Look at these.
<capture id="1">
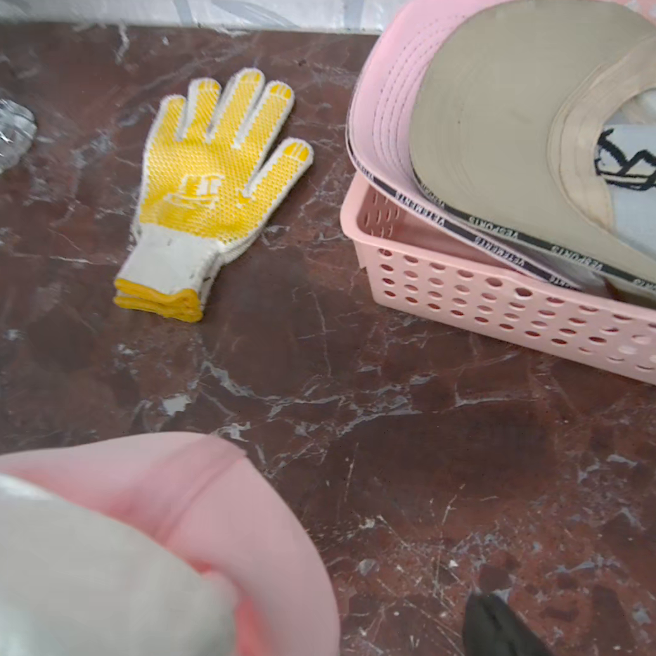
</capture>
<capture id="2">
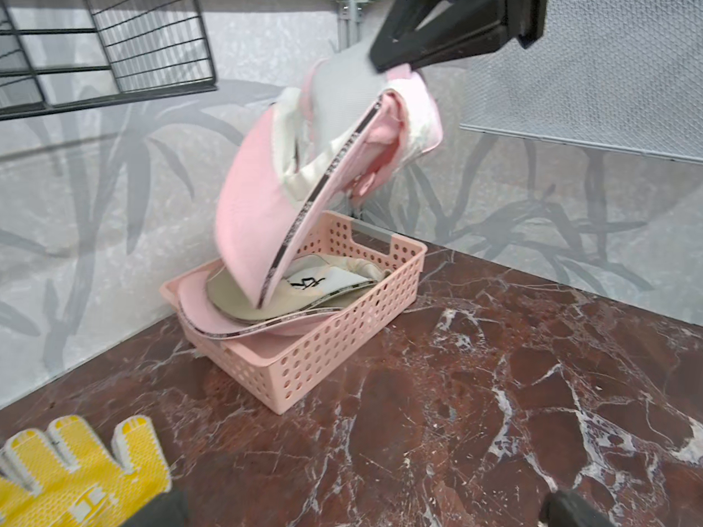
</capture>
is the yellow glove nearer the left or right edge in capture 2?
left
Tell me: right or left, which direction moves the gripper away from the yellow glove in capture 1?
right
